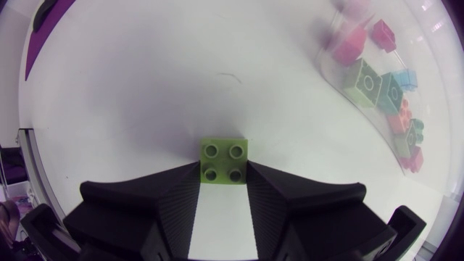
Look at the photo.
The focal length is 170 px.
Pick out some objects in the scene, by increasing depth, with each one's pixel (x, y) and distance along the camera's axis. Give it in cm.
pink toy brick: [351, 46]; 10.4 cm
teal toy brick: [222, 161]; 10.5 cm

